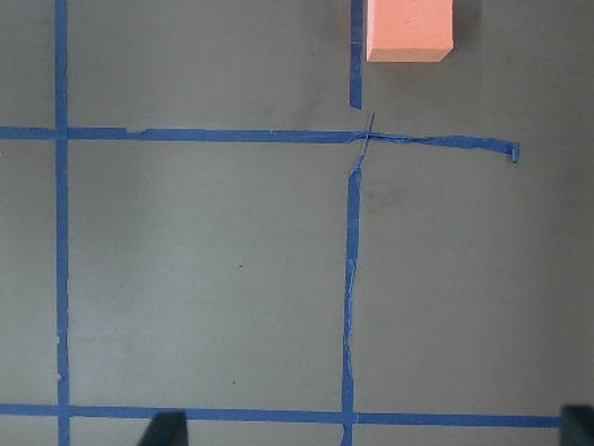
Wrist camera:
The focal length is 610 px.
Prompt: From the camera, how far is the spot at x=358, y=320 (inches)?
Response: 20.0

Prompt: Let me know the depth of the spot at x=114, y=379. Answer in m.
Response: 0.526

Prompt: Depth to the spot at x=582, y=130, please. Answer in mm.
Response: 480

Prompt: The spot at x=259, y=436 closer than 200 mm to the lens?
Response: No

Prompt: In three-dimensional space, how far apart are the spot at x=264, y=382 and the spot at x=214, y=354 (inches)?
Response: 1.9

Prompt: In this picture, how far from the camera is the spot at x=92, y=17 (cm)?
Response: 49.4

